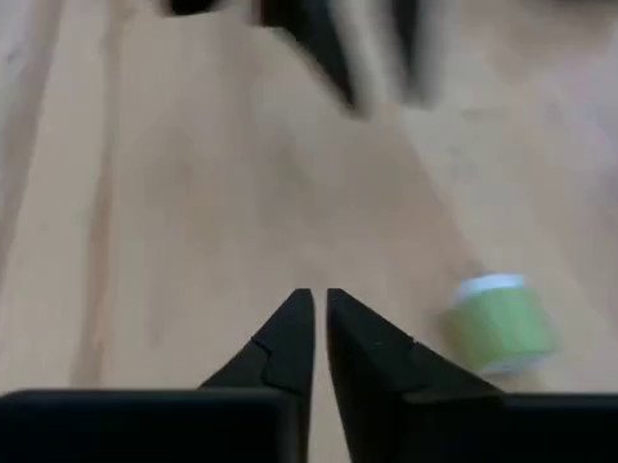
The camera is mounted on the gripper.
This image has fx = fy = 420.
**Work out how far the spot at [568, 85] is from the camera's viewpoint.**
329 mm.

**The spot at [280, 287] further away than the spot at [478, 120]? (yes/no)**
No.

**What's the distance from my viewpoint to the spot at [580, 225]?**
247 mm.

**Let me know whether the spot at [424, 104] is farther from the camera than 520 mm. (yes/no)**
No.

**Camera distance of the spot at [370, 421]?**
71 mm.

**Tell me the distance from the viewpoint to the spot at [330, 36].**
177 mm.

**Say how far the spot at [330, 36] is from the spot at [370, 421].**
156 mm.

